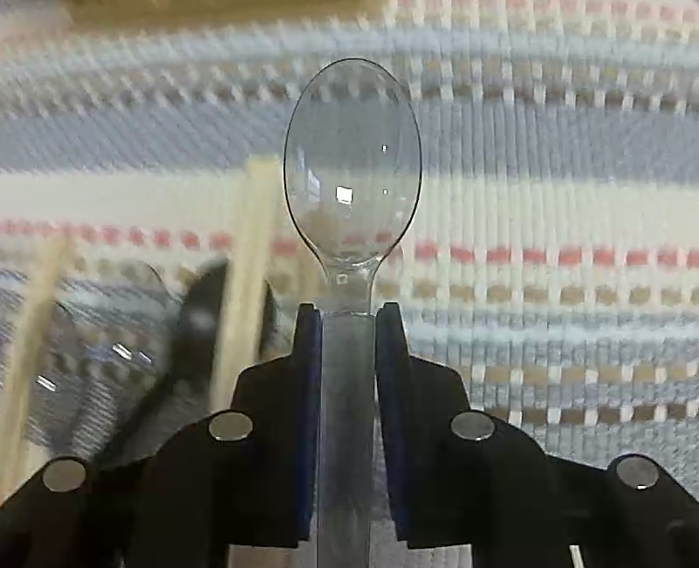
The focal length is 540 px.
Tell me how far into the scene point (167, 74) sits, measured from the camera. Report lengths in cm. Approximately 22.8 cm
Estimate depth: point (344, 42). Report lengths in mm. Approximately 218 mm
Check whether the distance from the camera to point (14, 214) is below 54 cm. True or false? True
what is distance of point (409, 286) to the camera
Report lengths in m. Approximately 0.184 m
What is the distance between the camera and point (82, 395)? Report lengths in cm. Approximately 18.9 cm
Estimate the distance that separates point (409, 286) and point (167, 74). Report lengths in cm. Approximately 15.2 cm
